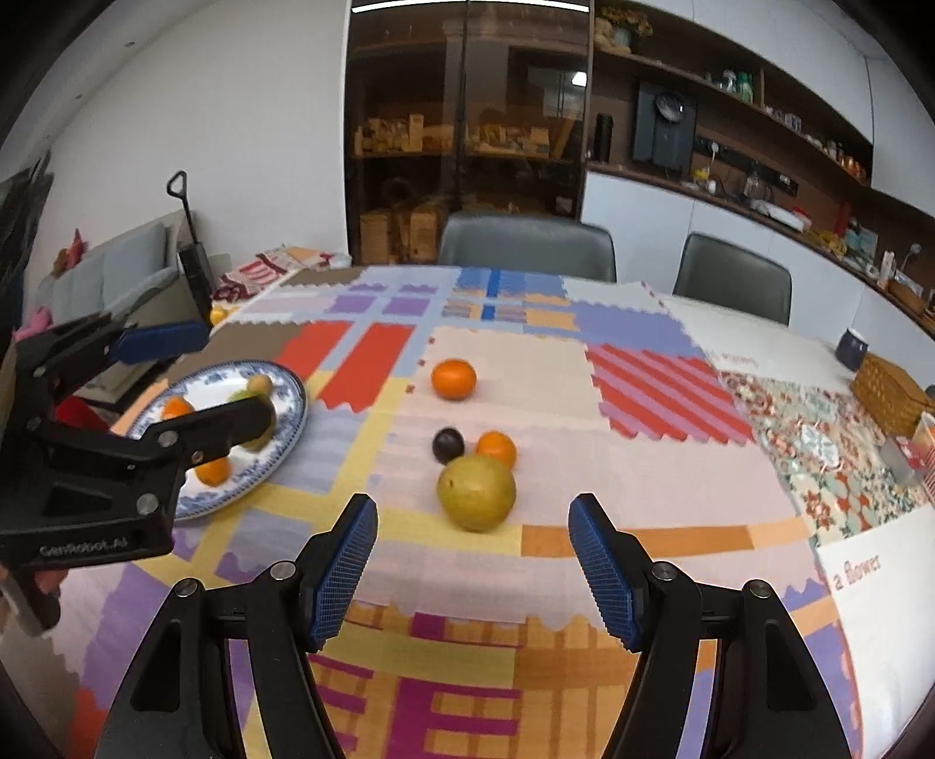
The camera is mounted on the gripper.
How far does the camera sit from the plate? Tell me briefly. The depth is 29.5 cm.
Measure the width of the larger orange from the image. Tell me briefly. Around 4.1 cm, I'd say.
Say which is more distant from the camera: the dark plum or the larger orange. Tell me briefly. The larger orange lies farther out.
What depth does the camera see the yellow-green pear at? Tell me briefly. I'd say 20.3 cm.
